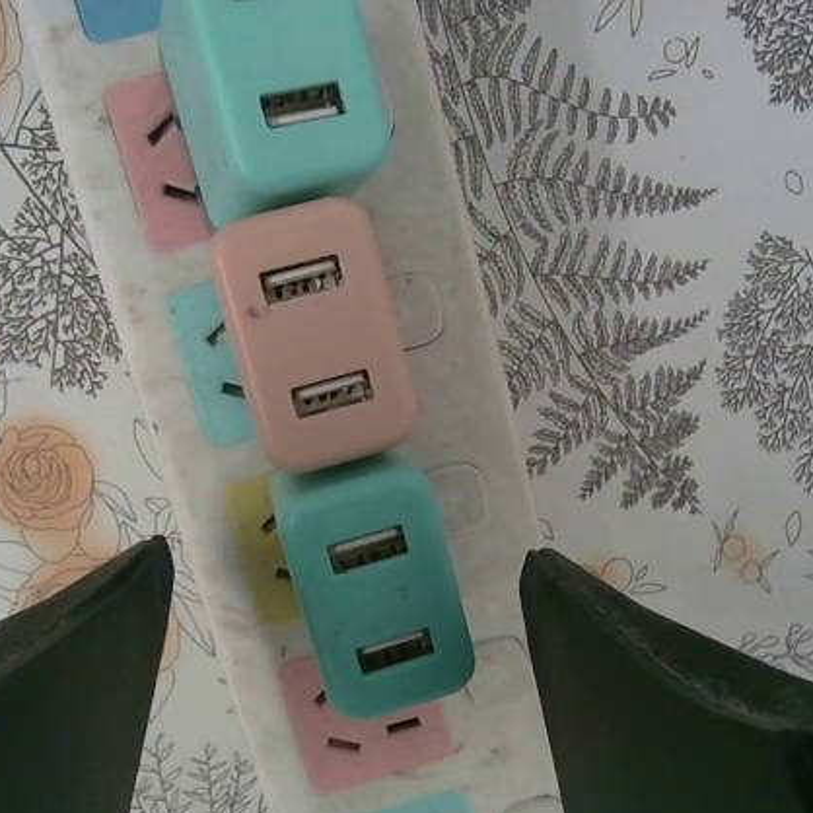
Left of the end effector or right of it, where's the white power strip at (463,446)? right
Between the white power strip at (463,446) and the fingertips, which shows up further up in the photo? the white power strip at (463,446)
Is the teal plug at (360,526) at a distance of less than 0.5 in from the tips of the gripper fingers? no
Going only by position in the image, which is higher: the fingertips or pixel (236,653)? the fingertips
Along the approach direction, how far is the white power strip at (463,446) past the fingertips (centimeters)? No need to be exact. 3
